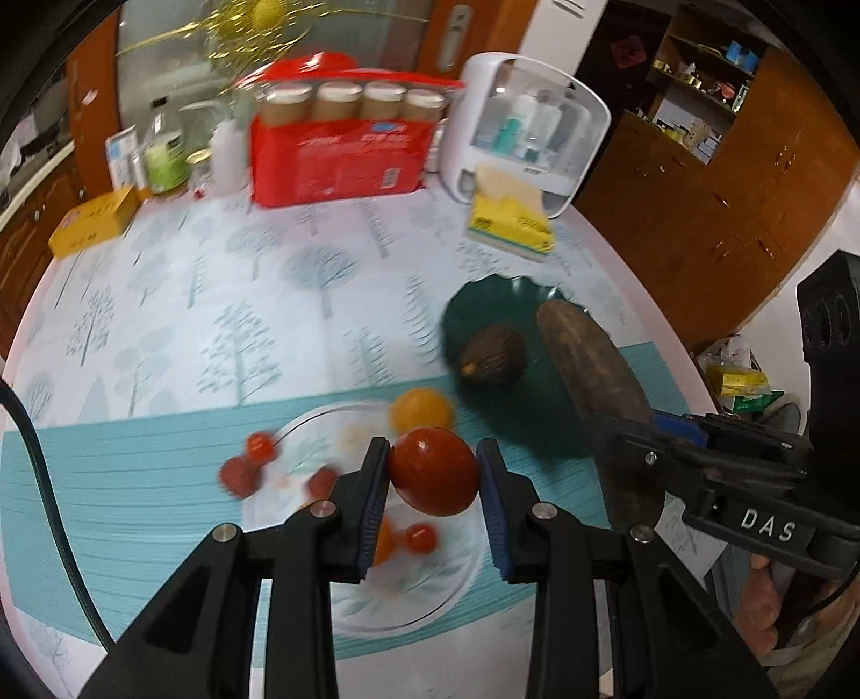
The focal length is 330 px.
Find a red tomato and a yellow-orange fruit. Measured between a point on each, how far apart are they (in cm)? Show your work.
Red tomato: pixel (433, 471), depth ≈ 10.4 cm
Yellow-orange fruit: pixel (421, 412), depth ≈ 25.0 cm
Difference in the image plane ≈ 0.7 cm
Depth difference = 25.0 - 10.4 = 14.6 cm
Straight-line distance = √(difference in the image plane² + depth difference²) = √(0.7² + 14.6²) = 14.6 cm
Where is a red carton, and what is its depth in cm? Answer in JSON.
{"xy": [344, 162], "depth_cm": 39.8}
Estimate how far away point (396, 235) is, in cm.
43.9
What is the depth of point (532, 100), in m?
0.435
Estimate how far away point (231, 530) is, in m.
0.066
